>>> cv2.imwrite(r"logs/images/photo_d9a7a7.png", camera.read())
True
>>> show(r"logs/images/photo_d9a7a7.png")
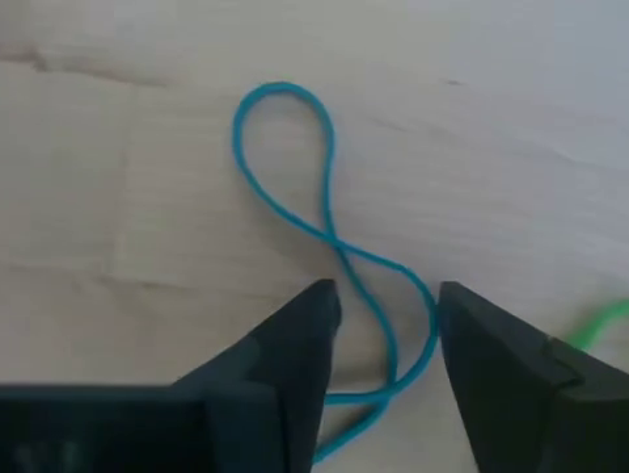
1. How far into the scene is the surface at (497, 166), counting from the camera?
About 95 mm
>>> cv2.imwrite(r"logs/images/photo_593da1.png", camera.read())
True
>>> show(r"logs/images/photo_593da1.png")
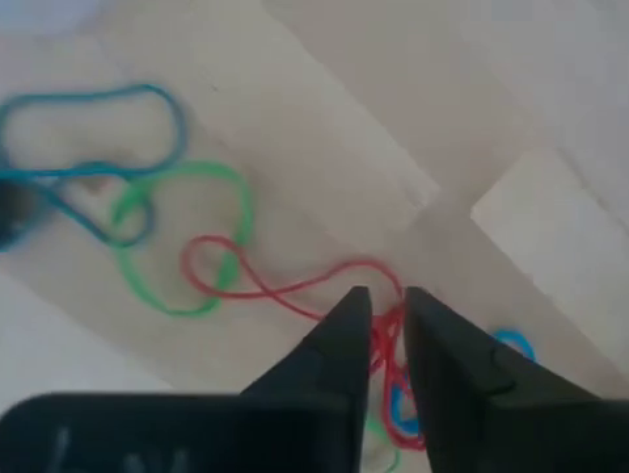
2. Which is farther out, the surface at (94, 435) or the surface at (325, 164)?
The surface at (325, 164)
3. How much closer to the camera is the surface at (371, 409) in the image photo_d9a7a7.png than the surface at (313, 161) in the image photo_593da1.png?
66 mm
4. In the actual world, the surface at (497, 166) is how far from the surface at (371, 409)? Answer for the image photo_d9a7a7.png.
About 64 mm
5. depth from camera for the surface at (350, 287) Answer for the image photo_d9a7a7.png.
About 97 mm
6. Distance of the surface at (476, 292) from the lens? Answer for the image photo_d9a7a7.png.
About 98 mm
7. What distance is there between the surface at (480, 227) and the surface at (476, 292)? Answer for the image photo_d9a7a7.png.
About 16 mm
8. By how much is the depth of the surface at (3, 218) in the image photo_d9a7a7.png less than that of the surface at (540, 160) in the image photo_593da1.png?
81 mm
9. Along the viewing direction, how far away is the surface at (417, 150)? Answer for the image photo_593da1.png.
About 167 mm
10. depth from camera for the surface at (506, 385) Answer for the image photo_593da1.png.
About 56 mm
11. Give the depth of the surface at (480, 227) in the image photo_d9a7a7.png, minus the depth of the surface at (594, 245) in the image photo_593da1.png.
-86 mm
